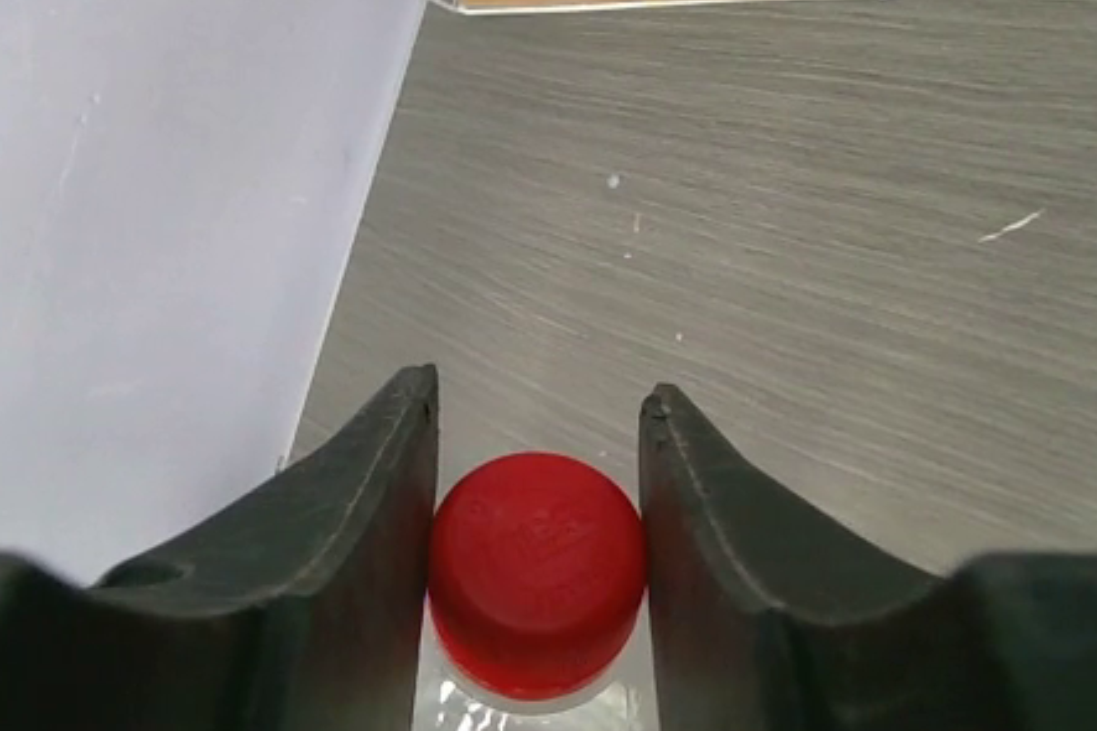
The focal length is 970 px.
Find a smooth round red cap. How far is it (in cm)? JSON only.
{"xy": [538, 541], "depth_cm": 12.7}
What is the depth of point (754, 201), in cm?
45.4
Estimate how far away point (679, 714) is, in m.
0.100
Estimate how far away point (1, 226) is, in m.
0.589
